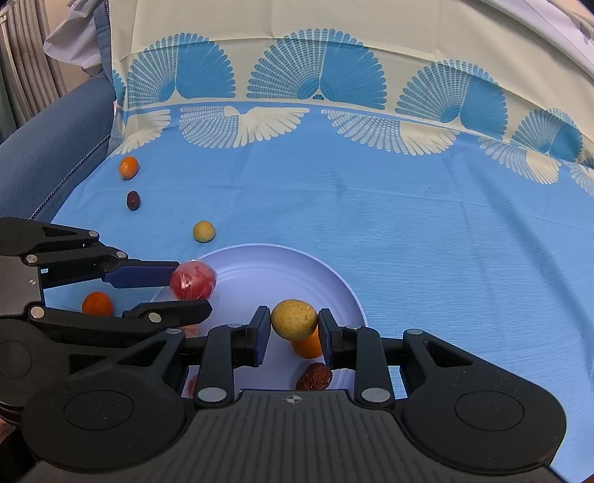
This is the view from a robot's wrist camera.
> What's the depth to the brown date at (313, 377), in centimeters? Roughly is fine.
20
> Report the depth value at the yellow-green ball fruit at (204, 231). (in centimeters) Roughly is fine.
32
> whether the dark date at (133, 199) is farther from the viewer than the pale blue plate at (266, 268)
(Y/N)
Y
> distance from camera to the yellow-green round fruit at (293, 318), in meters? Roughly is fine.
0.14
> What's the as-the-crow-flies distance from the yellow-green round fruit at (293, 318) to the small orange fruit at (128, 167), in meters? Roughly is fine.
0.43
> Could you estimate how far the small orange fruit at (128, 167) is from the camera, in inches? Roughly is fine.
16
